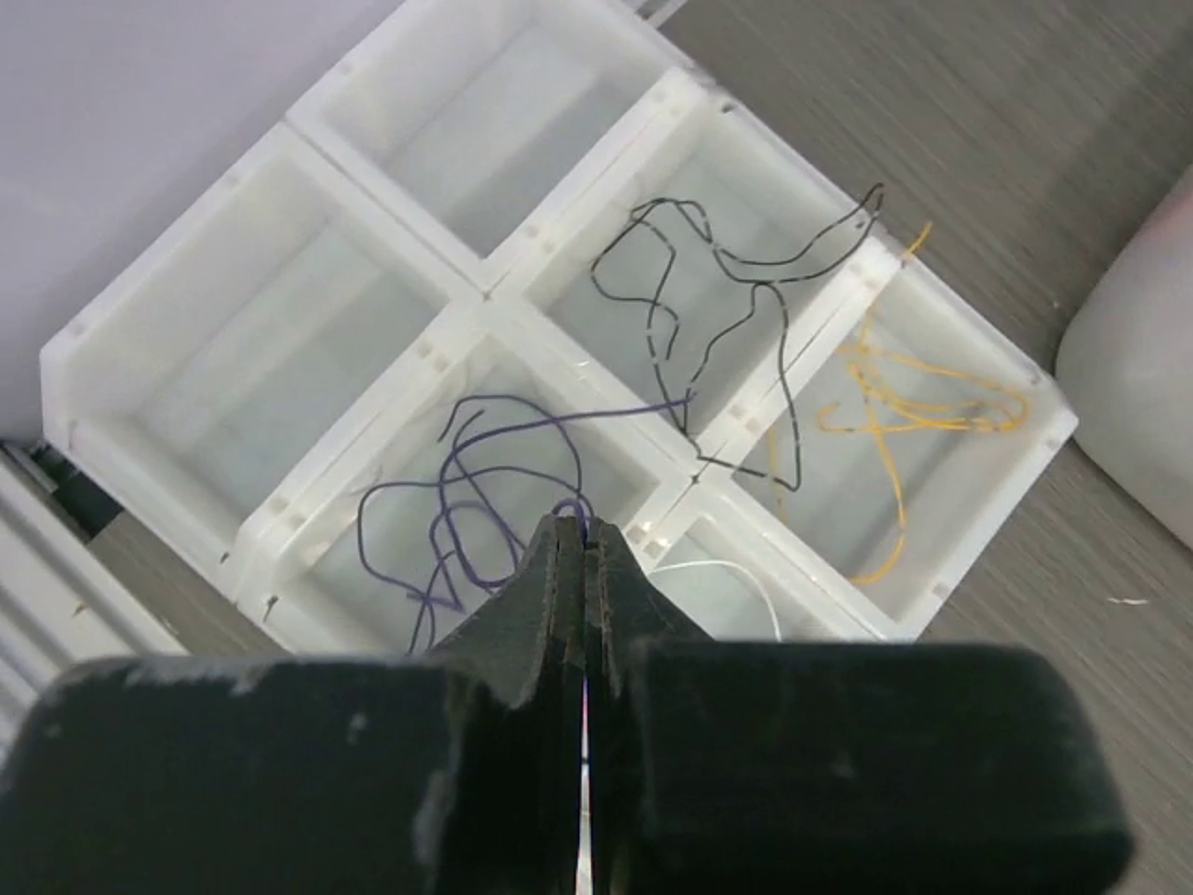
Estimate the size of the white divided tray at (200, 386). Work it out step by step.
True span ~ 17.6 cm
Edges: (110, 489), (371, 206)
Span in the image = sqrt((371 - 110)**2 + (489 - 206)**2) = 385 px
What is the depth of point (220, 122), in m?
0.324
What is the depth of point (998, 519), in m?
0.333
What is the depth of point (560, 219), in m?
0.324
